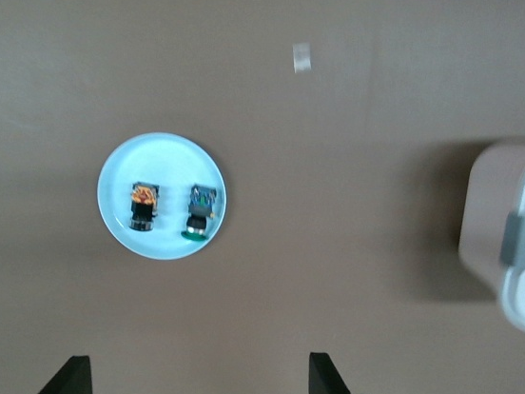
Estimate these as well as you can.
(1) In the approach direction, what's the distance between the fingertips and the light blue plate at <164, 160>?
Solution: ~375 mm
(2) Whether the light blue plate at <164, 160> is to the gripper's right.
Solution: No
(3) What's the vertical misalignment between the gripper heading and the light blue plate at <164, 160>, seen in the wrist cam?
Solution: 118 mm up
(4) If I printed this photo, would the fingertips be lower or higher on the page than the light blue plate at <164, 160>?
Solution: Lower
